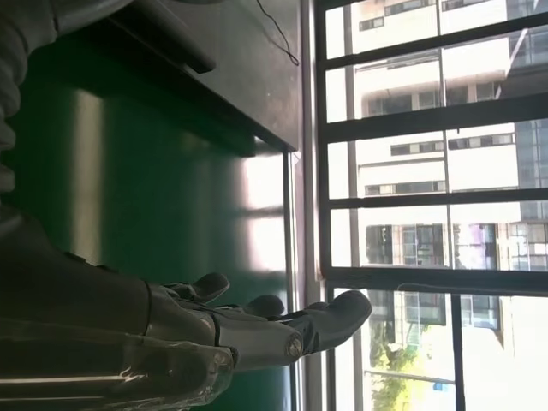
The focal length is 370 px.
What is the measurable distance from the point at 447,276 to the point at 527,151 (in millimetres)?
814

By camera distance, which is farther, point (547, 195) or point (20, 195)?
point (547, 195)

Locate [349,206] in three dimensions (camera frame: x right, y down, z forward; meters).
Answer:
(0.487, 0.008, 2.389)

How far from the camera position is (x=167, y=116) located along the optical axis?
0.436 metres

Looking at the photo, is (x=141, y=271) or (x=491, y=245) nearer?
(x=141, y=271)

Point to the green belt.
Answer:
[162, 214]

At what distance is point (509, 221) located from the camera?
205.1 cm

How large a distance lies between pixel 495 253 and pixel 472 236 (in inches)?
5.68

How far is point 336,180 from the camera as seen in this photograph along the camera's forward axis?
2418 millimetres

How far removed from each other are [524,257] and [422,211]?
0.572 meters

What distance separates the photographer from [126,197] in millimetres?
376

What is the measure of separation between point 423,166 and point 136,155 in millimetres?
2119

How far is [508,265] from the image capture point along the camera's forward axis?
2039 mm

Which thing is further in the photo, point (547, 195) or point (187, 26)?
point (547, 195)

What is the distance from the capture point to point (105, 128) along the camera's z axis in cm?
35.4

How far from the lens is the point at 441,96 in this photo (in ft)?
7.177

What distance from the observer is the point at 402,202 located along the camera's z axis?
89.45 inches

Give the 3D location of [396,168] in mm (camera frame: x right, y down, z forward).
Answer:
(753, -229, 2281)
